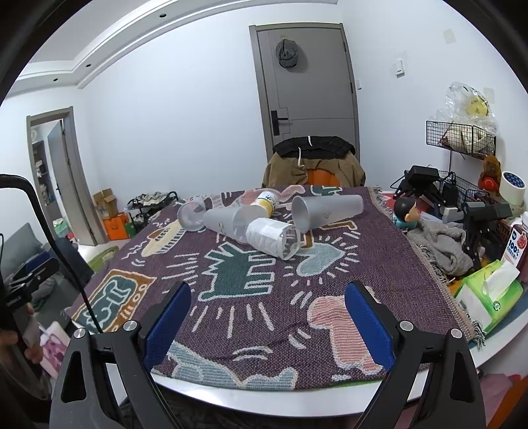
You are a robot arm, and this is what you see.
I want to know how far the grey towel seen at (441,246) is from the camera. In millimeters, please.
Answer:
around 298 millimeters
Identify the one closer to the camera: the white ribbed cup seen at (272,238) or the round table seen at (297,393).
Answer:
the round table
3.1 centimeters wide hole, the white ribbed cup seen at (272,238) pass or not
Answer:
no
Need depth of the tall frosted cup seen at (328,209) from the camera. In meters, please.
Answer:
around 0.451 meters
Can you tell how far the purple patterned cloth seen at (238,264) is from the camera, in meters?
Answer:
around 0.400 meters
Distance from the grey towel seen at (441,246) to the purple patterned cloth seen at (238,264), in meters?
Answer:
around 0.423 meters
